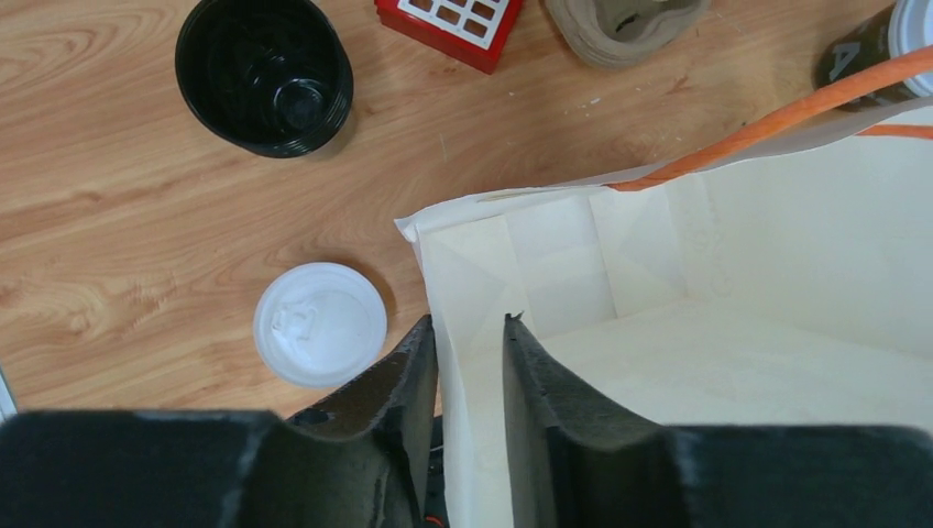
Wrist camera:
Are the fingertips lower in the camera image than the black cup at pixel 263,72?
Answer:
Yes
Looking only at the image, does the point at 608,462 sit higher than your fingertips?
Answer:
No
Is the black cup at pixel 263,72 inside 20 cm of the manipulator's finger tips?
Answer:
No
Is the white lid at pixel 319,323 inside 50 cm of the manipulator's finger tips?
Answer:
Yes
